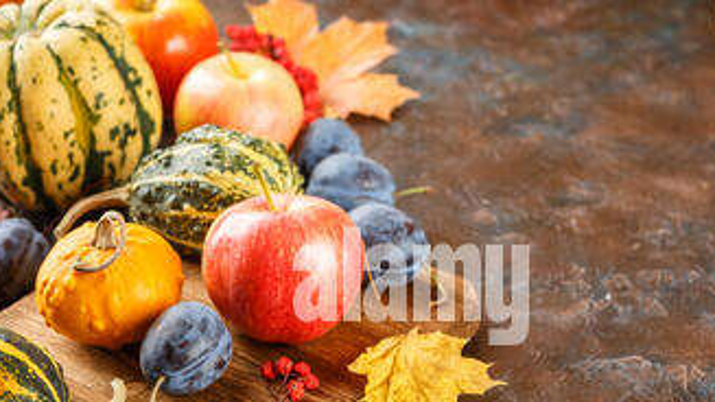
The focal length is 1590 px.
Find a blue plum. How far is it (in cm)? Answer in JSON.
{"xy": [186, 348], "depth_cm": 70.3}
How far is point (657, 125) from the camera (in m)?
0.967
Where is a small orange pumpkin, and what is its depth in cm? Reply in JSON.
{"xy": [108, 282], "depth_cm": 71.8}
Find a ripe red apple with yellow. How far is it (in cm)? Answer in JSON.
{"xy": [283, 267], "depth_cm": 72.1}
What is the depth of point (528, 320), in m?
0.795
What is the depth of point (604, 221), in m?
0.873
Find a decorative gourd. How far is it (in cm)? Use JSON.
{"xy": [195, 184], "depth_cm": 78.0}
